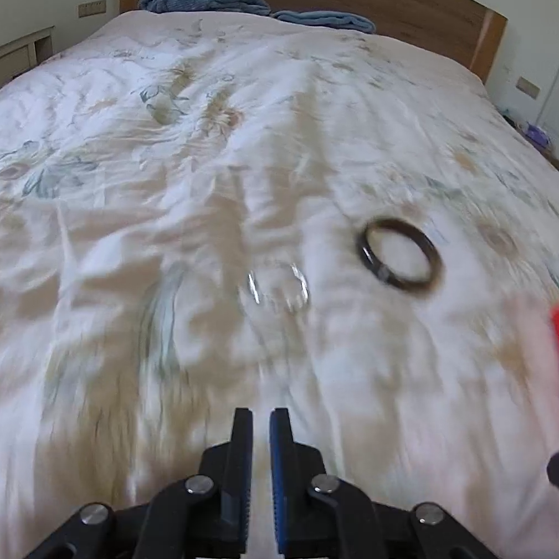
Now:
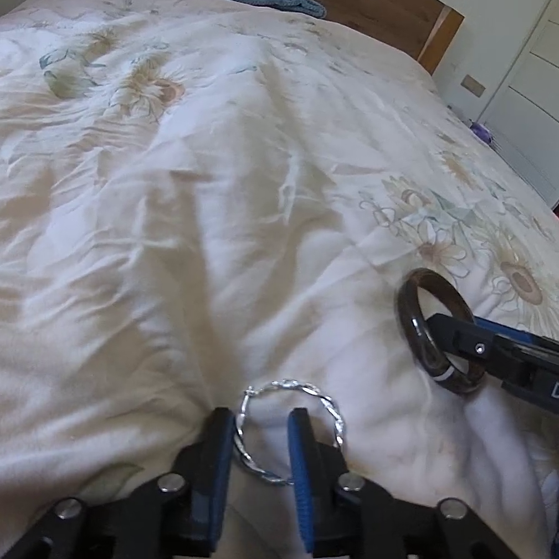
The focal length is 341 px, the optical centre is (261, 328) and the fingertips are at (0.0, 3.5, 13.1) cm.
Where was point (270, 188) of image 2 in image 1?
[284, 173]
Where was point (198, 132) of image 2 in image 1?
[244, 146]
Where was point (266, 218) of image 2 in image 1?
[279, 187]
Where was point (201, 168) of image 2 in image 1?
[244, 163]
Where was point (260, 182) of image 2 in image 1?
[278, 170]
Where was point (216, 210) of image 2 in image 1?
[251, 183]
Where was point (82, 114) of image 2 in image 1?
[177, 136]
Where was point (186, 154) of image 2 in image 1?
[236, 157]
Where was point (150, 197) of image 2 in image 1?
[217, 177]
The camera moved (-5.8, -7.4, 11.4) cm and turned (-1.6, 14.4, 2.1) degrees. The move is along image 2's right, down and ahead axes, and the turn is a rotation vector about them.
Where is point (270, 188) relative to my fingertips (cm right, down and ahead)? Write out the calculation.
Same point in image 1: (284, 173)
Lens distortion: large, but it has little effect on this depth
Without the rotation = (284, 173) rotated by (1.6, -14.4, -2.1) degrees = (191, 159)
Shift in x = 191 − 270 = -79 px
Pixels from centre = 191 − 261 = -70 px
Depth = (focal length × move right − pixels from centre × move ahead) / shift = (341 × (-5.8) − (-70) × 11.4) / (-79) = (-1977.8 − (-798)) / (-79) = -1179.8 / (-79) = 14.9 cm
Right of the camera ≈ 0.4 cm
Down from the camera ≈ -6.5 cm
From the fingertips = (right, down, depth) − fingertips = (0.4, -6.5, 14.9) − (0.0, 3.5, 13.1) = (0.4, -10.0, 1.8) cm
Between the fingers? no
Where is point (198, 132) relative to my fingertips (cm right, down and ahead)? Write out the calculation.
Same point in image 1: (244, 146)
Lens distortion: too large to triangulate
Depth by eye ≈ 14.5 cm
Right of the camera ≈ -3.1 cm
Down from the camera ≈ -9.6 cm
From the fingertips = (right, down, depth) − fingertips = (-3.1, -9.6, 14.5) − (0.0, 3.5, 13.1) = (-3.1, -13.1, 1.4) cm
Between the fingers? no
